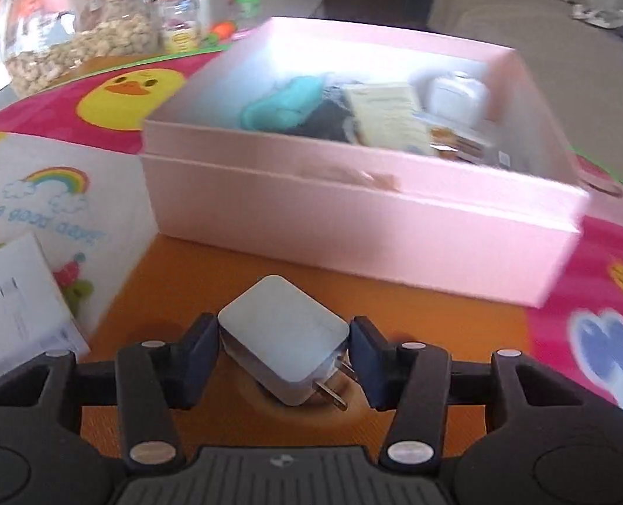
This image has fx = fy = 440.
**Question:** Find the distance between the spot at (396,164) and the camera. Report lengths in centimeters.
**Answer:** Estimated at 16.5 centimeters.

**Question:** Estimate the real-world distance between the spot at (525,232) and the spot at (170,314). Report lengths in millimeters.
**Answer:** Around 160 millimeters.

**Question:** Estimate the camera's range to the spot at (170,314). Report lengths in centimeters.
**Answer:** Its depth is about 19.1 centimeters.

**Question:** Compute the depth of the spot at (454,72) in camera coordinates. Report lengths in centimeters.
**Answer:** 30.5 centimeters.

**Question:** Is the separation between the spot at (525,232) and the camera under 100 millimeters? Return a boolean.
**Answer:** False

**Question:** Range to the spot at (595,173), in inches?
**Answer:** The depth is 11.6 inches.

